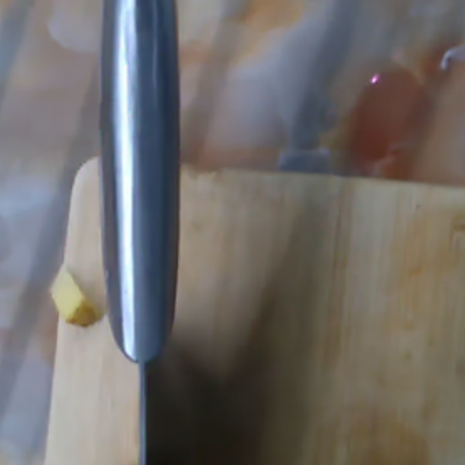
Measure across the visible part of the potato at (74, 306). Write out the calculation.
Real size ≈ 2.0 cm
Opposite edges: (55, 282), (88, 324)
Size in the image = √((88 - 55)² + (324 - 282)²) = 53 px
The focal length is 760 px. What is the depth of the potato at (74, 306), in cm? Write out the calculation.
Depth = focal length · real size / size in the image = 760 · 2.0 / 53 = 28.7 cm
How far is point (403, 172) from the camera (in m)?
0.291
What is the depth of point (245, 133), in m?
0.293
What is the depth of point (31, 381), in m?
0.299
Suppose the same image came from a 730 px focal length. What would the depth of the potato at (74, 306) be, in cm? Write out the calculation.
Depth = focal length · real size / size in the image = 730 · 2.0 / 53 = 27.5 cm
